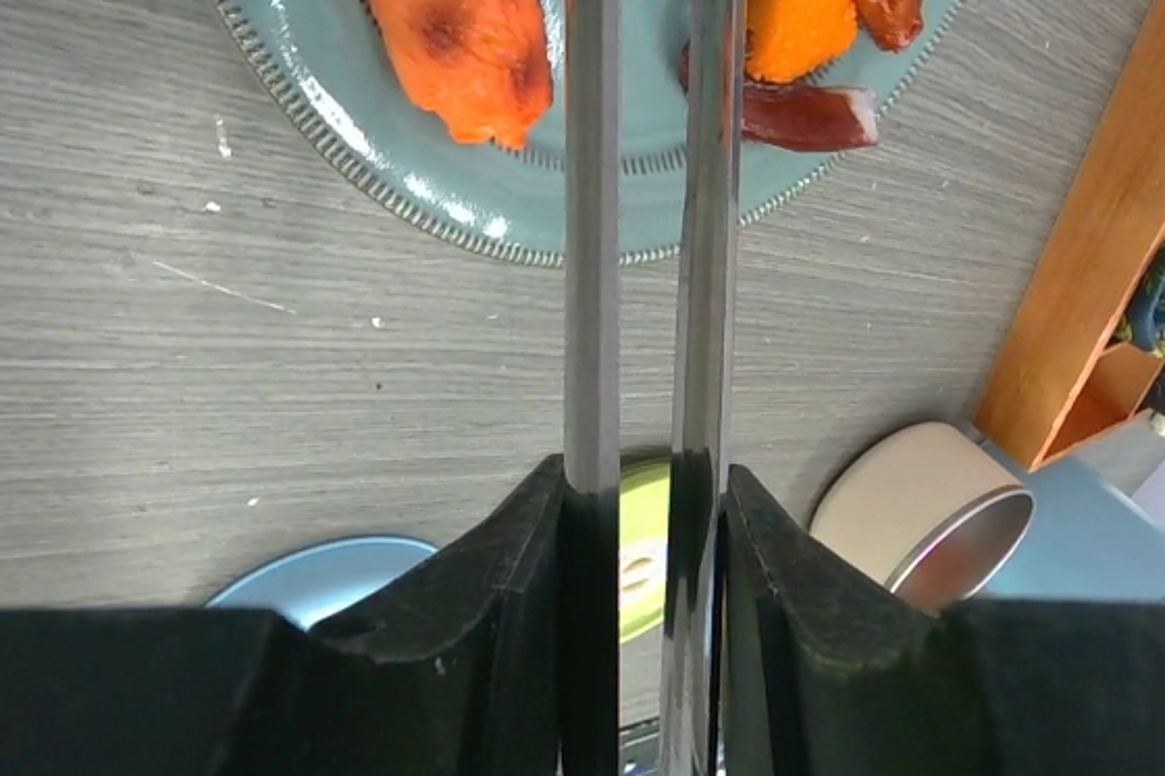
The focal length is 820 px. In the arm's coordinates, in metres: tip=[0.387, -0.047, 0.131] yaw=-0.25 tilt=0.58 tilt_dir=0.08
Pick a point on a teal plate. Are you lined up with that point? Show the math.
Teal plate: at (288, 7)
Where the gripper would land: (456, 245)
Offset right in the picture ≈ -0.025 m
Offset up in the picture ≈ 0.063 m
Picture right, in the arm's axes = (cos(yaw), sin(yaw)) = (cos(-0.25), sin(-0.25)) = (0.969, -0.247)
Picture up, in the arm's axes = (-sin(yaw), cos(yaw)) = (0.247, 0.969)
Move = offset right × picture right + offset up × picture up = -0.025 × (0.969, -0.247) + 0.063 × (0.247, 0.969) = (-0.009, 0.067) m
Goal = tip + move = (0.387, -0.047) + (-0.009, 0.067) = (0.378, 0.020) m
Distance to move = √((-0.009)² + 0.067²) = 0.068 m
Lined up (within 0.02 m)? 0.068 ≥ 0.02, so no
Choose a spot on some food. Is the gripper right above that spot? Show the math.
Food: at (801, 11)
Where the gripper would land: (456, 245)
Offset right in the picture ≈ 0.102 m
Offset up in the picture ≈ 0.045 m
Picture right, in the arm's axes = (cos(yaw), sin(yaw)) = (cos(-0.25), sin(-0.25)) = (0.969, -0.247)
Picture up, in the arm's axes = (-sin(yaw), cos(yaw)) = (0.247, 0.969)
Move = offset right × picture right + offset up × picture up = 0.102 × (0.969, -0.247) + 0.045 × (0.247, 0.969) = (0.110, 0.018) m
Goal = tip + move = (0.387, -0.047) + (0.110, 0.018) = (0.497, -0.029) m
Distance to move = √(0.110² + 0.018²) = 0.111 m
Lined up (within 0.02 m)? 0.111 ≥ 0.02, so no
